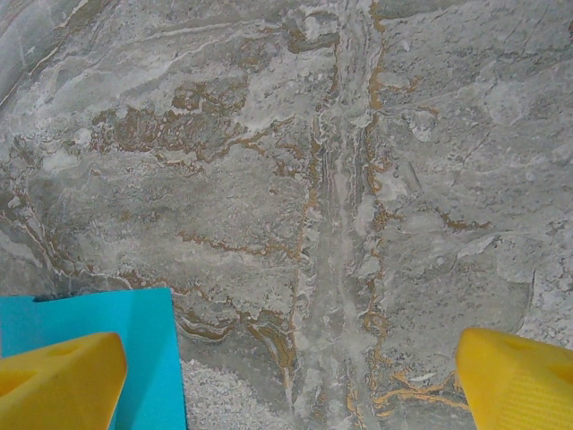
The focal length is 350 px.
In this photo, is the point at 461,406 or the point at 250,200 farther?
the point at 250,200

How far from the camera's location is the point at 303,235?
16.6cm

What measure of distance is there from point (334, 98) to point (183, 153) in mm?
90

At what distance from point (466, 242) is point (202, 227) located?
5.07 inches

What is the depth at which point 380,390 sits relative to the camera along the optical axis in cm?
15.2

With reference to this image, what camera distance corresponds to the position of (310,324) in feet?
0.543

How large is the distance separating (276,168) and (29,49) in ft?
0.736

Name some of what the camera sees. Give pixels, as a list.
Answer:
- sheet [98, 327]

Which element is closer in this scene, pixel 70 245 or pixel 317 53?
pixel 317 53

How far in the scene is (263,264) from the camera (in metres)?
0.175

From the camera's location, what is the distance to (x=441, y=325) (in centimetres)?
14.1

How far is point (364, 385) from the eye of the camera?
155 mm

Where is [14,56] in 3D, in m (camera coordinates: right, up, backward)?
(-0.207, 0.120, -0.263)

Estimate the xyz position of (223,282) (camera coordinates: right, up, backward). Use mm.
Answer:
(-34, -36, -186)

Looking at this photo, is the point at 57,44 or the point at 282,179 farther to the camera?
the point at 57,44

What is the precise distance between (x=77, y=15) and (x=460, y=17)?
9.28 inches

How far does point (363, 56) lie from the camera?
5.96 inches

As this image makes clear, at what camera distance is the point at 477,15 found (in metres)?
0.132
